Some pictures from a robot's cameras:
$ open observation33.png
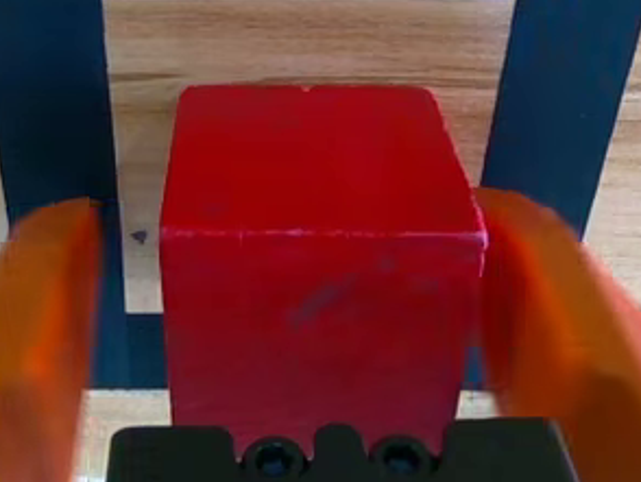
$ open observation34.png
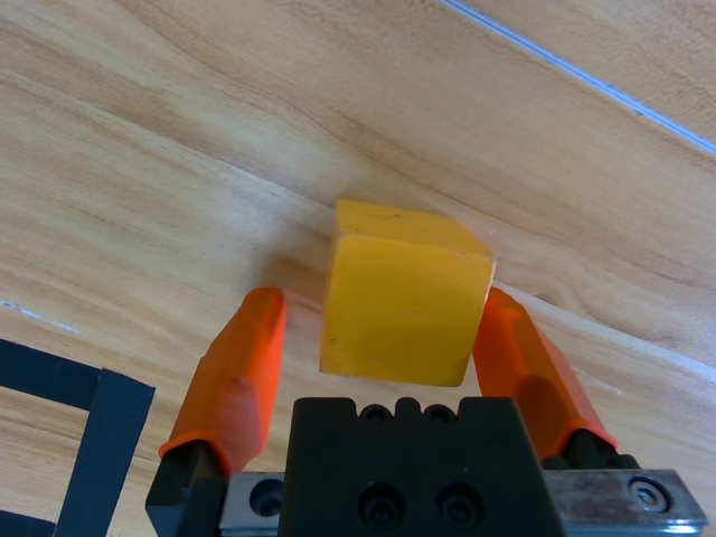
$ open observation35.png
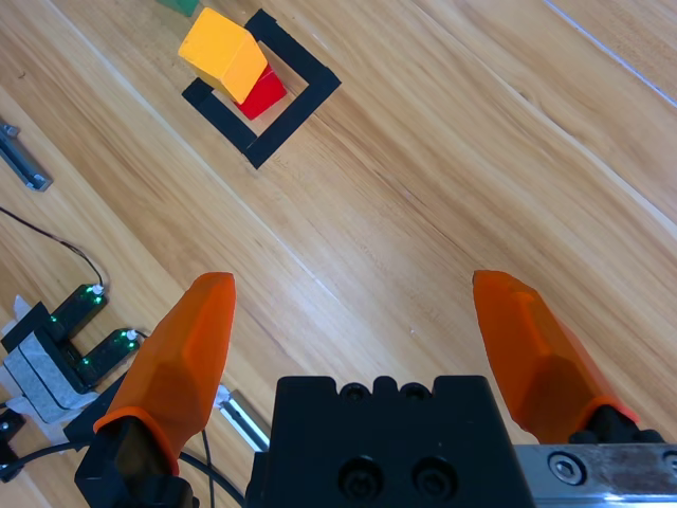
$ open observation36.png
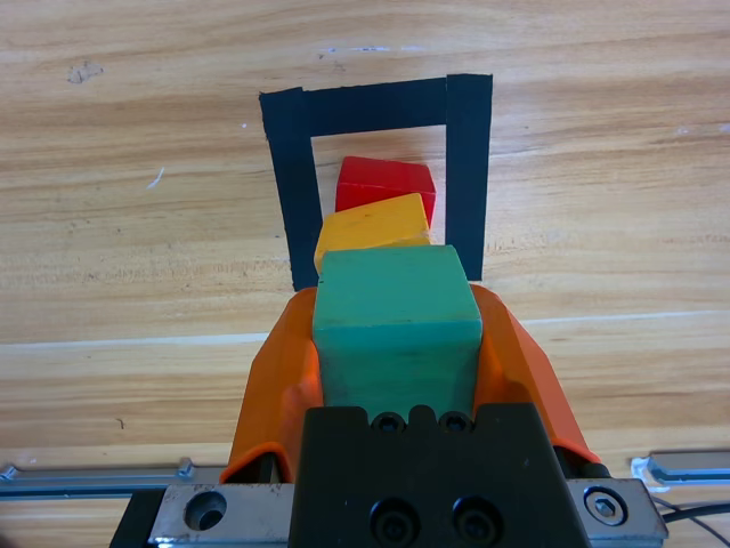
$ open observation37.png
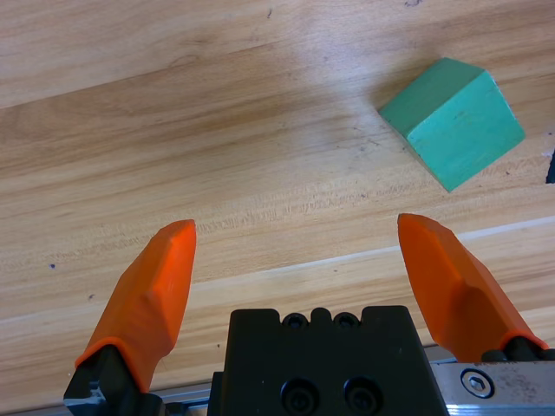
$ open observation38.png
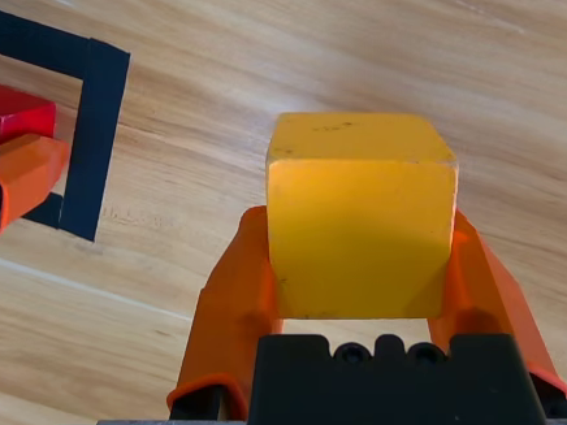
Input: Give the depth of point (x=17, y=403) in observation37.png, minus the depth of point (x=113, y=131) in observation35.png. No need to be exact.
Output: -7 centimeters
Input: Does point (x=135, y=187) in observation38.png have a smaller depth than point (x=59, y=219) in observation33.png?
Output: no
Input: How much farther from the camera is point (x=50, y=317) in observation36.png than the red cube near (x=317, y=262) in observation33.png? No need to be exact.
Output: 16 centimeters
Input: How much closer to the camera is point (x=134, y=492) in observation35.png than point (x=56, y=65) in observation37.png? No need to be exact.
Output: 9 centimeters
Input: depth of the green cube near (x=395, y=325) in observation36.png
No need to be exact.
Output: 11 centimeters
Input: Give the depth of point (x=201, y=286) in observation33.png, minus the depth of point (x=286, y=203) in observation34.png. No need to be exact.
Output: -3 centimeters
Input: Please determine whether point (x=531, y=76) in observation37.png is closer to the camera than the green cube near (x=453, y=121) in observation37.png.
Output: no
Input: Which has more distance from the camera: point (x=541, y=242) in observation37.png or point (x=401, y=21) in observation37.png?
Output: point (x=541, y=242) in observation37.png
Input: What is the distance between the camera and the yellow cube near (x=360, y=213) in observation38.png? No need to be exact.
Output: 11 centimeters
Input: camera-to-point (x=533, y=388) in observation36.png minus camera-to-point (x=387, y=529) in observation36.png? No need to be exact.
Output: 3 centimeters
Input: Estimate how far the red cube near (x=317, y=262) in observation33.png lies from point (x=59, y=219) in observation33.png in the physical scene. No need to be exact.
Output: 5 centimeters
